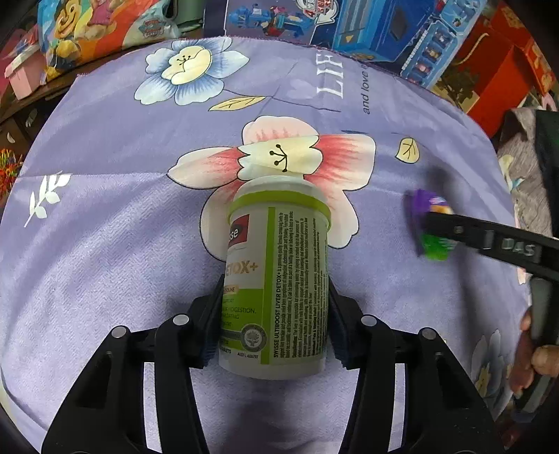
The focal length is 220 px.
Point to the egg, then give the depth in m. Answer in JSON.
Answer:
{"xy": [436, 247], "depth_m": 0.138}

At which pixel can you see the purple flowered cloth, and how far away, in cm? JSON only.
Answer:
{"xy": [104, 227], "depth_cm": 10.9}

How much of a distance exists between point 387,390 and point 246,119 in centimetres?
21.8

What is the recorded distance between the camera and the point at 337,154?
0.157 meters

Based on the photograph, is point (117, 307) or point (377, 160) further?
point (377, 160)

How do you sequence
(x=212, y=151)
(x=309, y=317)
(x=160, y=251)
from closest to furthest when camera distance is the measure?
(x=309, y=317) → (x=160, y=251) → (x=212, y=151)

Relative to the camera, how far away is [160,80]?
0.189 meters

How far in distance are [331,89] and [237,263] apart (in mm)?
242

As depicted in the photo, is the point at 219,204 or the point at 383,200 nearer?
the point at 219,204

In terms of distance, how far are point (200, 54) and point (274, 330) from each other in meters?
0.296

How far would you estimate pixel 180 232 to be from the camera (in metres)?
0.129

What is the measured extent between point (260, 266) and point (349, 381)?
0.103 metres

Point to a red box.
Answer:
(495,70)

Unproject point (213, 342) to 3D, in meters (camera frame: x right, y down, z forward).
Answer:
(-0.024, 0.046, 0.074)

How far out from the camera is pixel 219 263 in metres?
0.129

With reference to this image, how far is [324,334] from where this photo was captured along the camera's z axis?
8.0 cm

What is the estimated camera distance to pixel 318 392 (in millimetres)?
102

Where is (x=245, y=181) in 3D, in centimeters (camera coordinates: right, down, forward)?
(-1.8, -3.0, 13.9)

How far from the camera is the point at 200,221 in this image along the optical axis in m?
0.135

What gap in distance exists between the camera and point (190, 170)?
12.5 centimetres
